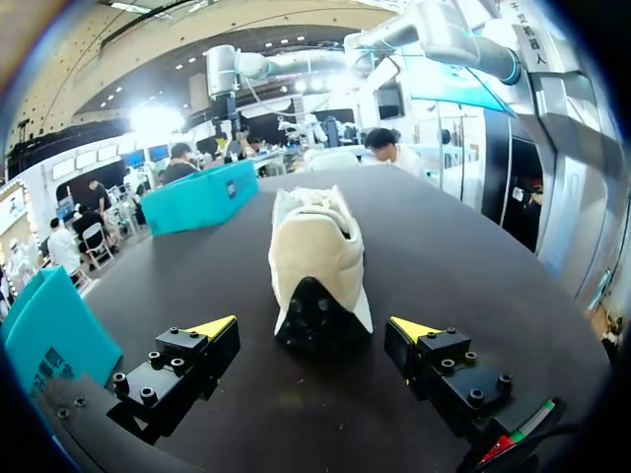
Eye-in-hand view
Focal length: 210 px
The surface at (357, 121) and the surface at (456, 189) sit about 4.8 meters from each other.
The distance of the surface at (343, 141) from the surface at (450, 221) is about 3.9 meters.
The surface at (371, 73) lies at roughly 4.3 meters from the camera.
